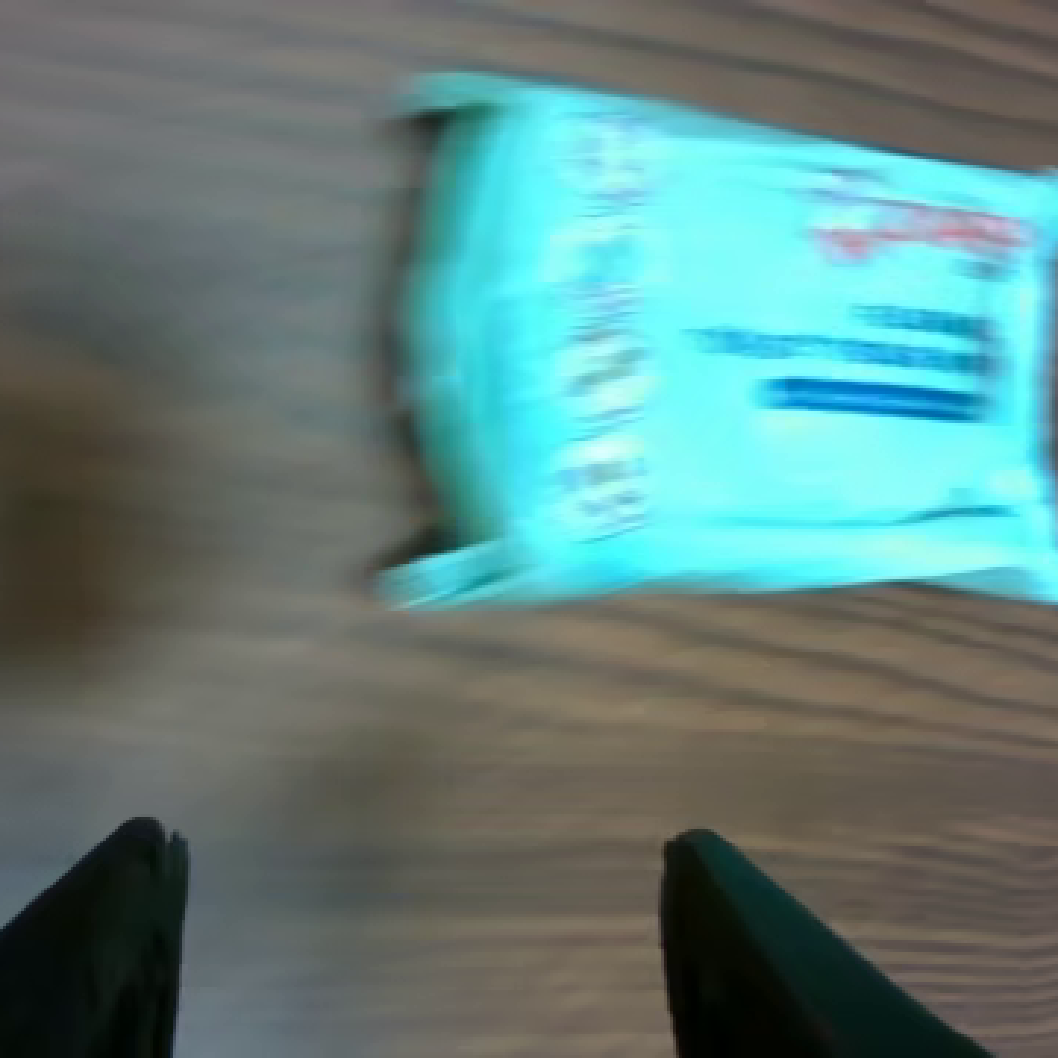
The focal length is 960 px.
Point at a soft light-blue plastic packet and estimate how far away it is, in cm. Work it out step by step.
Pixel: (733, 307)
Opposite edges: (743, 588), (754, 127)
Size in the image = √((754 − 743)² + (588 − 127)²) = 461 px
Actual size ≈ 6.9 cm
Distance = focal length × actual size / size in the image = 960 × 6.9 / 461 = 14.4 cm
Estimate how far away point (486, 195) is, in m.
0.132
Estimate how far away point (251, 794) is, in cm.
14.3
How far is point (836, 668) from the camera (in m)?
0.181
